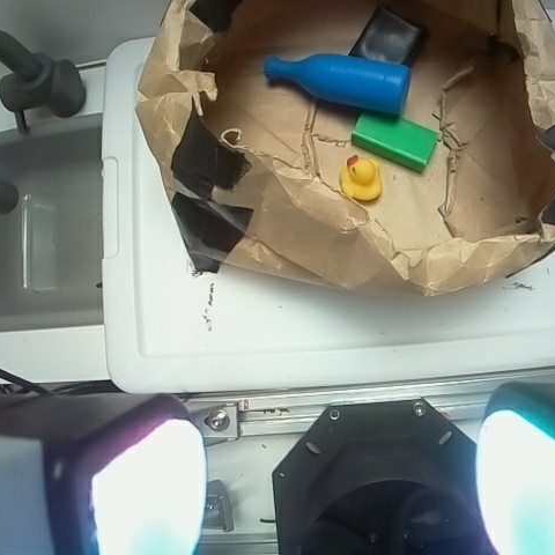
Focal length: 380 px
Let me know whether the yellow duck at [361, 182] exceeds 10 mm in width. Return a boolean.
True
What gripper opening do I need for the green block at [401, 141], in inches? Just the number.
1.3
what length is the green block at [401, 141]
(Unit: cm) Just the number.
6.0
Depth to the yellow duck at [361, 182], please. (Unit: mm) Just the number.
281
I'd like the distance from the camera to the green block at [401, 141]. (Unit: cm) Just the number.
28.8
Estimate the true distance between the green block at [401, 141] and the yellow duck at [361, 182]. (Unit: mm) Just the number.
46
